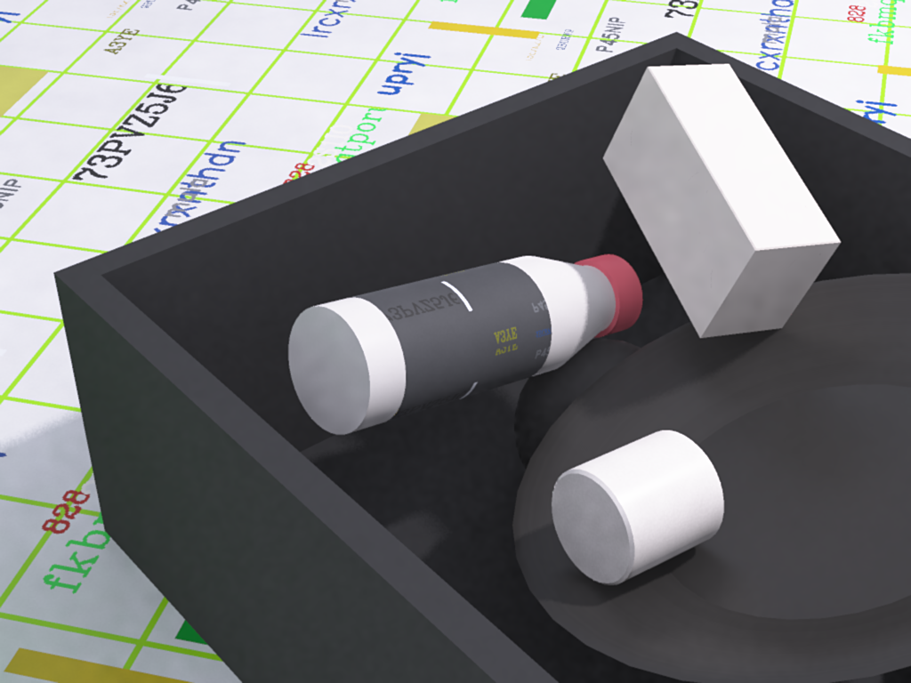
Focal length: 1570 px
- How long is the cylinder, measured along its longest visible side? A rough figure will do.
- 0.05 meters.
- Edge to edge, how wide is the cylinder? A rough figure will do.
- 0.04 meters.
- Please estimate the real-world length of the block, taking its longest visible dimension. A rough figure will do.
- 0.10 meters.
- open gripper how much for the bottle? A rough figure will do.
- 0.04 meters.
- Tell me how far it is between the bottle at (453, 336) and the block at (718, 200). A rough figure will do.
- 0.10 meters.
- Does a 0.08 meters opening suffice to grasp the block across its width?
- Yep.
